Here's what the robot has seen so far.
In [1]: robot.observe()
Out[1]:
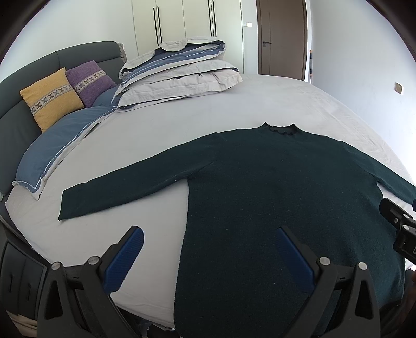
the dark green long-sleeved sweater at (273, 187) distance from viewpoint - 268 mm
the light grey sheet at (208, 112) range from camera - 562 mm
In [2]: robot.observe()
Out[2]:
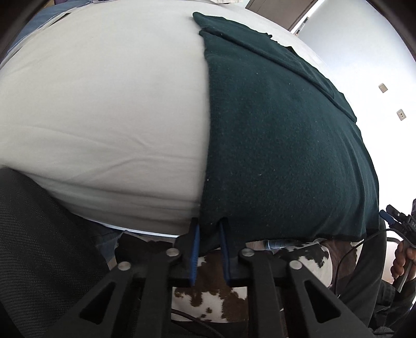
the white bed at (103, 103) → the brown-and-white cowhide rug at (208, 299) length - 189 mm
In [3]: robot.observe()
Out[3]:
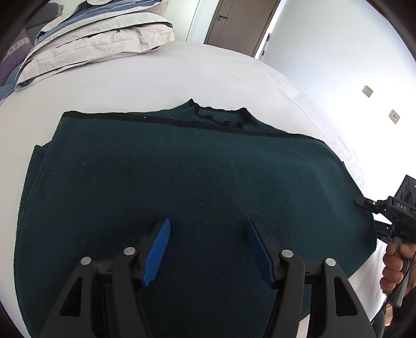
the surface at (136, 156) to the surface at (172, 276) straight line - 110 mm
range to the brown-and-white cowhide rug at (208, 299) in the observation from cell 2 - 122 mm
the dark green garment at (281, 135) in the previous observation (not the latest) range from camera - 132 mm
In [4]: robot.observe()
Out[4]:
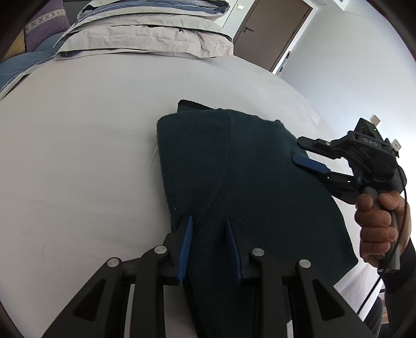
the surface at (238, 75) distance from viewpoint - 524 mm
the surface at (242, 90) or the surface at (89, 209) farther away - The surface at (242, 90)
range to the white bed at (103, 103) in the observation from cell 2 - 92 mm
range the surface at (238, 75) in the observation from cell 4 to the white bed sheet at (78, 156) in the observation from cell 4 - 607 mm
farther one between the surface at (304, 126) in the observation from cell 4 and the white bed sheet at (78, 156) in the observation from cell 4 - The surface at (304, 126) in the observation from cell 4
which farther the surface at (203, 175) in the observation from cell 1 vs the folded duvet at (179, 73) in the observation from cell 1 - The folded duvet at (179, 73) in the observation from cell 1
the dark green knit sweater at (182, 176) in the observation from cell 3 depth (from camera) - 142 mm
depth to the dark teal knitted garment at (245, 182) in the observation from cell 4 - 150 mm
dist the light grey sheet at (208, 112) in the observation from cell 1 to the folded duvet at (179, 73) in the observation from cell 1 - 388 mm
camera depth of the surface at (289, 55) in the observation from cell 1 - 1909 mm
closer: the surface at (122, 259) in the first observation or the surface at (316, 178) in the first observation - The surface at (122, 259) in the first observation
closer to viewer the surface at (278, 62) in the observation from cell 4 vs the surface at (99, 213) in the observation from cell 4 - The surface at (99, 213) in the observation from cell 4
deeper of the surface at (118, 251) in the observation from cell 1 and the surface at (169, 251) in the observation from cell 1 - The surface at (169, 251) in the observation from cell 1
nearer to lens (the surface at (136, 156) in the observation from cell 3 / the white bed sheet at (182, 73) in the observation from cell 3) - The surface at (136, 156) in the observation from cell 3
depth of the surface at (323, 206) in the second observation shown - 136 mm
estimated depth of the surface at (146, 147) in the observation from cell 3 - 151 mm
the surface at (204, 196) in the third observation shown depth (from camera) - 136 mm
